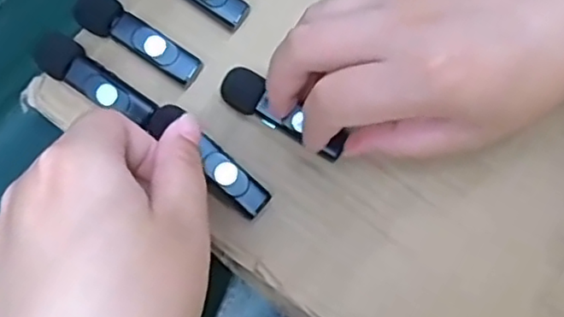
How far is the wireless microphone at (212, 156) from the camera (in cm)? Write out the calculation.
Edges: (154, 110), (262, 210)
Actual size across the view: about 6.8 cm
Size in the image = sqrt((262 - 154)^2 + (210 - 110)^2) = 147 px
Focal length: about 630 px
Depth = focal length * actual size / size in the image = 630 * 6.8 / 147 = 29.1 cm
